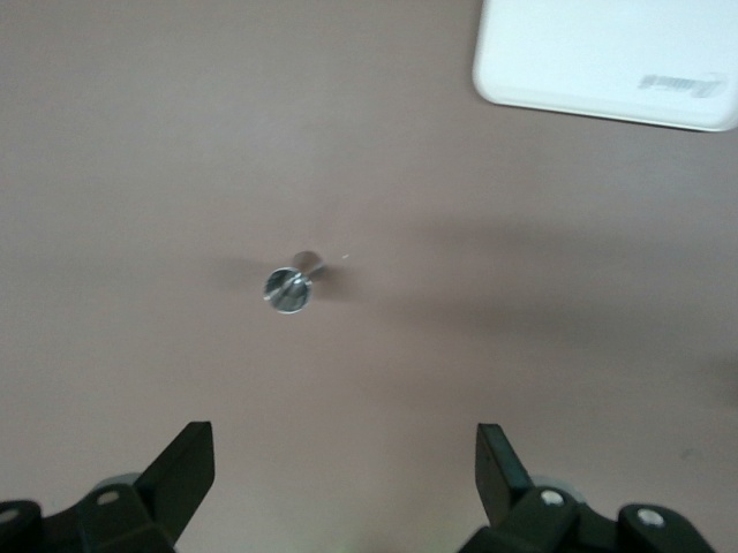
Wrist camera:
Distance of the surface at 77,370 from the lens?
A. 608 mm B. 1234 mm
A

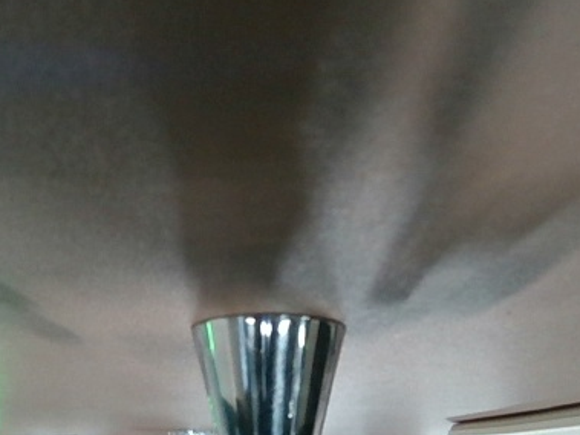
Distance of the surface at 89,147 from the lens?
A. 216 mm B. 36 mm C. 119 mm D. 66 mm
D

